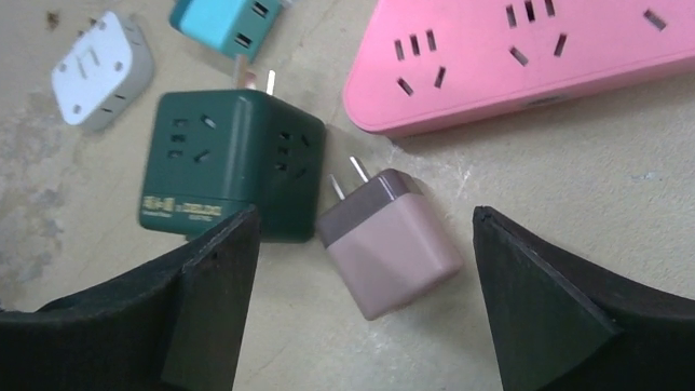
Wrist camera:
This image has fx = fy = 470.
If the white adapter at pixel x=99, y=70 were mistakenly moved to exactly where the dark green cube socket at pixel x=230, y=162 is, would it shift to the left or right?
right
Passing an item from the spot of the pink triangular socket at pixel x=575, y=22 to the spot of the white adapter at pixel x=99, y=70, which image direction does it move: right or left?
left
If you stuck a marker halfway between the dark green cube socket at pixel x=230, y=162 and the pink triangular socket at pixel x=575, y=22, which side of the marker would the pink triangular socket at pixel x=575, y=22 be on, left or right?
right
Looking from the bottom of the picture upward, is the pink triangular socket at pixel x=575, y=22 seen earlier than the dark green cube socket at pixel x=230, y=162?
no
